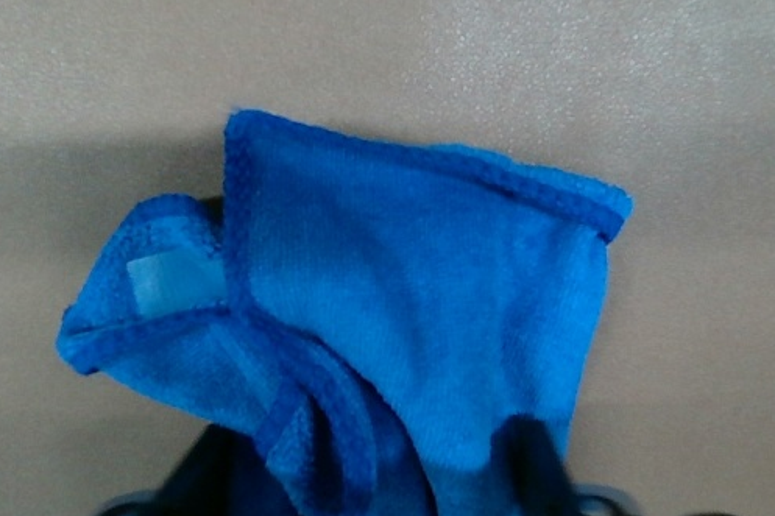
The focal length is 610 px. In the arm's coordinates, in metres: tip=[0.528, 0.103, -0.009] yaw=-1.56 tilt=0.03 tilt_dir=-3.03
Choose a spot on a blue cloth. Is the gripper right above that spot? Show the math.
Blue cloth: pixel (390, 300)
Going straight down, the gripper lands at: (377, 443)
Error right in the picture ≈ 0.006 m
Error up in the picture ≈ 0.050 m
Picture right, in the arm's axes = (cos(yaw), sin(yaw)) = (cos(-1.56), sin(-1.56)) = (0.011, -1.000)
Picture up, in the arm's axes = (-sin(yaw), cos(yaw)) = (1.000, 0.011)
Move = error right × picture right + error up × picture up = 0.006 × (0.011, -1.000) + 0.050 × (1.000, 0.011) = (0.050, -0.005) m
Goal = tip + move = (0.528, 0.103) + (0.050, -0.005) = (0.578, 0.098) m
Length of the move = √(0.050² + (-0.005)²) = 0.050 m
Lined up (within 0.02 m)? 0.050 ≥ 0.02, so no
